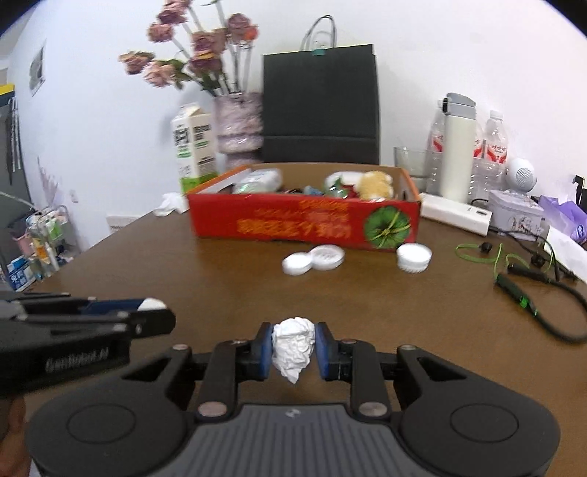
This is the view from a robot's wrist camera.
Which has the larger depth value, the spot at pixel <437, 151> or the spot at pixel <202, 310>?
Answer: The spot at pixel <437, 151>
What's the camera depth reading for the spot at pixel <361, 189>?
Answer: 433 millimetres
Please report the distance between the lens and the spot at pixel <291, 303>.
Answer: 261 millimetres
depth of the spot at pixel <94, 197> relative to the spot at pixel <206, 343>, how much more
Answer: 872 millimetres
How far is the spot at pixel <422, 80> from where the picture was taken?
Answer: 459 millimetres
Could you tell me how far apart the spot at pixel <361, 189> and the spot at pixel <437, 151> really are?
Answer: 231 millimetres
